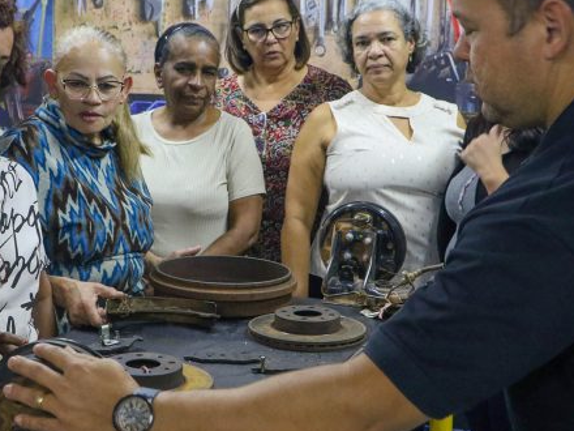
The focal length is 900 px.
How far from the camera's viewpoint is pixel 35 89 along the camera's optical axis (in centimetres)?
529

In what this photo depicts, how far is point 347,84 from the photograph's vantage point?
3798mm

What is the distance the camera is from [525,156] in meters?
2.69

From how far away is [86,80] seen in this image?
2.88 meters

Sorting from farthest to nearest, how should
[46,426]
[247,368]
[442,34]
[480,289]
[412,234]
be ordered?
[442,34], [412,234], [247,368], [46,426], [480,289]

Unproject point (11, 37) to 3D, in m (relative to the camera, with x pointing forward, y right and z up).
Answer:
(3.16, -0.98, 0.63)

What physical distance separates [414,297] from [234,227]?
218cm

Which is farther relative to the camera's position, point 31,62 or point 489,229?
point 31,62

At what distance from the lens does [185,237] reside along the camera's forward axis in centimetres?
336

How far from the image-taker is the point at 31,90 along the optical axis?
5.29m

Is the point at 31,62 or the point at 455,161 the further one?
the point at 31,62

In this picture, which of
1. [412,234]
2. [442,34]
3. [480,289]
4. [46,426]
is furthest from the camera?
[442,34]

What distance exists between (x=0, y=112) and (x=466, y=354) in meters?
4.76

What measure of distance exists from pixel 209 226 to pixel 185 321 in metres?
0.94

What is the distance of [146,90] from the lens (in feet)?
16.5

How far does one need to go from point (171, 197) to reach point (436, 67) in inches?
70.3

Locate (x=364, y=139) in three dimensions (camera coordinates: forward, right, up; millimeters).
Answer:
(3326, 285, 281)

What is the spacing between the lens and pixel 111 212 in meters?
2.80

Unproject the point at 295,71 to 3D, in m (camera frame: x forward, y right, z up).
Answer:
(3.79, 0.04, 0.61)

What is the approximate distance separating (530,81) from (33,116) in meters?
1.92

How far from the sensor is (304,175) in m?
3.42

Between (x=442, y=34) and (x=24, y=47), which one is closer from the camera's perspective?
(x=24, y=47)

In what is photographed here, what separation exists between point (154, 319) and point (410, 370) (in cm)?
138
